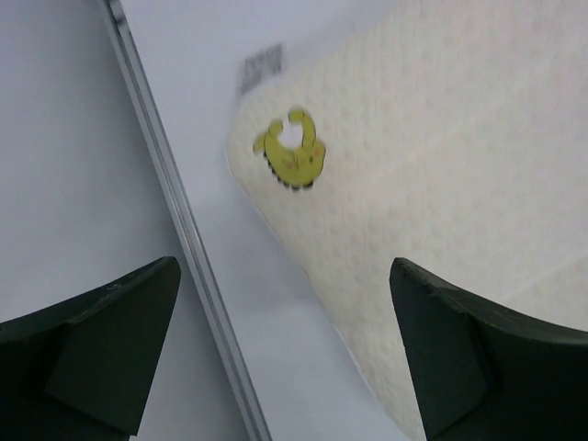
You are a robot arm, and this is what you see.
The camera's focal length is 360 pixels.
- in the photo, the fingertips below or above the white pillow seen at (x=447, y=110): below
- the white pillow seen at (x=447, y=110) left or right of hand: right
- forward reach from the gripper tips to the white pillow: 0.13 m
